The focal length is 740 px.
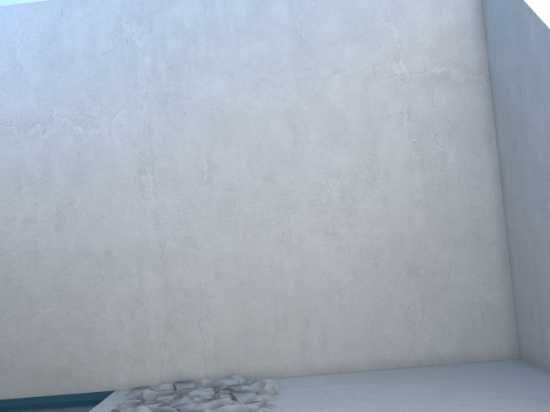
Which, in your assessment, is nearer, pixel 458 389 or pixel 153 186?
pixel 458 389

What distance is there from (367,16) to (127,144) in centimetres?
185

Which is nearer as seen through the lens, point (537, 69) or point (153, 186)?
point (537, 69)

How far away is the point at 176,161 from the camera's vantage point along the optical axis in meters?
5.04

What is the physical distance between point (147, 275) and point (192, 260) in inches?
12.7

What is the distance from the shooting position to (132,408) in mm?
4078

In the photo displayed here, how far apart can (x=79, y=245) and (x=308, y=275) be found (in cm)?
159

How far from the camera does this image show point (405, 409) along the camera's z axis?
143 inches

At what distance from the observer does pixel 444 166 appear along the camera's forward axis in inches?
198

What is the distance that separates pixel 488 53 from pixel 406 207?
1149mm

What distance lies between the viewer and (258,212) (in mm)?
5015

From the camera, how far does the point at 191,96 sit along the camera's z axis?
5.08 meters

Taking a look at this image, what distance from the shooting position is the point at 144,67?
5095 mm

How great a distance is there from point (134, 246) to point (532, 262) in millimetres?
2546

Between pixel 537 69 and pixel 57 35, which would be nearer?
pixel 537 69

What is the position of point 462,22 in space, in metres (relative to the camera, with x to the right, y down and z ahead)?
(1.25, -1.22, 5.09)

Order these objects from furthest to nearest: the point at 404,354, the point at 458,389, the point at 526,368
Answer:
1. the point at 404,354
2. the point at 526,368
3. the point at 458,389

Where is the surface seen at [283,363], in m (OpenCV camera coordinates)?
(0.06, 1.06, 4.94)

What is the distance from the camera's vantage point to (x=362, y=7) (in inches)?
201

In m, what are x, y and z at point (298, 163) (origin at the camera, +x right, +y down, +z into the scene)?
(0.16, -0.29, 5.03)

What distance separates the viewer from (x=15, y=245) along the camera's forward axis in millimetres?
5013

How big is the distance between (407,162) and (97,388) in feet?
8.54

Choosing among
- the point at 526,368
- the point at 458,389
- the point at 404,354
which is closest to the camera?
the point at 458,389
